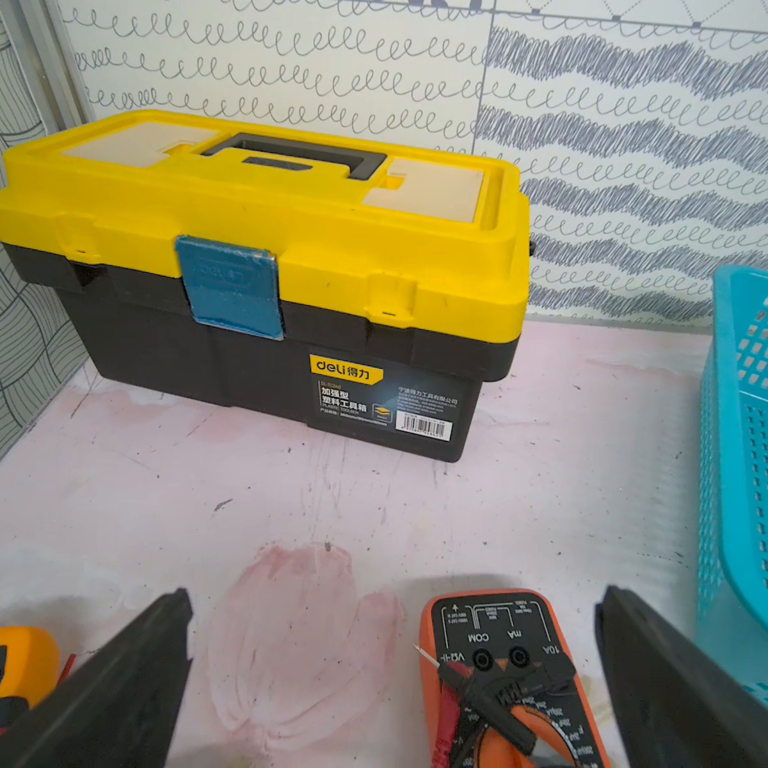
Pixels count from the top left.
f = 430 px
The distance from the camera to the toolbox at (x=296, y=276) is 9.9 inches.
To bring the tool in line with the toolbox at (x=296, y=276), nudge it left.
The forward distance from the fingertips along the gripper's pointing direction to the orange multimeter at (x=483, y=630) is 3.3 inches.
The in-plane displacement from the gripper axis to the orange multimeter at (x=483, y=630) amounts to 1.8 inches right and 5.1 inches down.
